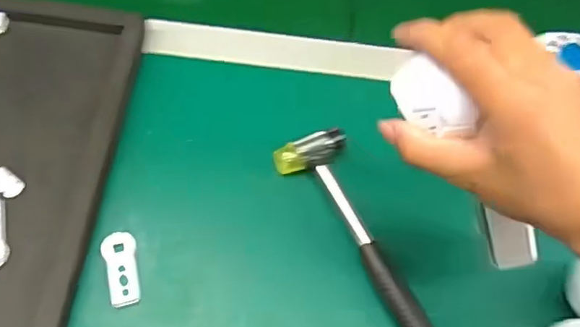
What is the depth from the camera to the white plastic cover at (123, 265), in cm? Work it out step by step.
Edge pixels: (115, 231), (130, 306)
Actual span across the view ≈ 5.9 cm
Span in pixels = sqrt((130 - 115)^2 + (306 - 231)^2) = 76 px
Focal length ≈ 540 px
Distance from the camera = focal length * actual span / span in pixels = 540 * 5.9 / 76 = 41.9 cm
